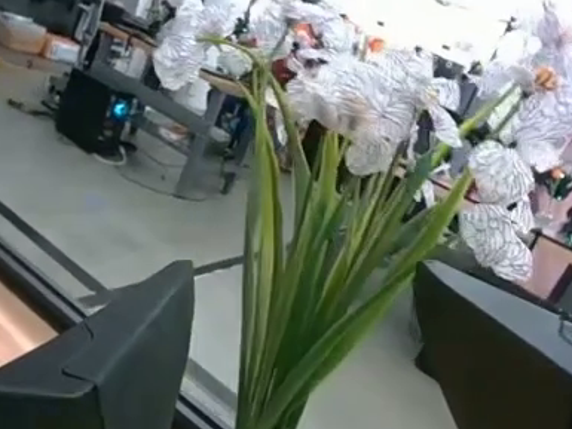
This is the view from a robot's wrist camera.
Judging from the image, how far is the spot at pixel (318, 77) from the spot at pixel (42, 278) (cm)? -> 33 centimetres.
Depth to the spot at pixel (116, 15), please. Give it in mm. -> 3541 millimetres.
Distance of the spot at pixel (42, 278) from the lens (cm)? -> 39 centimetres.
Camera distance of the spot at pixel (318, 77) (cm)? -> 16 centimetres.
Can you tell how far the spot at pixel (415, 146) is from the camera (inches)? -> 6 inches.
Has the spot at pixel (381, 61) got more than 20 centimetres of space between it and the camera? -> No.
